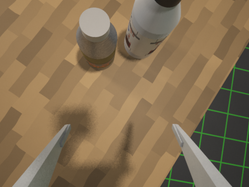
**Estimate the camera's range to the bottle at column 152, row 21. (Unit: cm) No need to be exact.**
16 cm.

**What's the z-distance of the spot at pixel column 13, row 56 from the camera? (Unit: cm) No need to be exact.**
Maybe 24 cm.

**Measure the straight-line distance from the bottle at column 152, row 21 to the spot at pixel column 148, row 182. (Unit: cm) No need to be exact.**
It's about 24 cm.

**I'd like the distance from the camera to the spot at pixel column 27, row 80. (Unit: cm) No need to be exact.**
24 cm from the camera.

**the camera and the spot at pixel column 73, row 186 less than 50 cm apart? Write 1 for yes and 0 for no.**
1

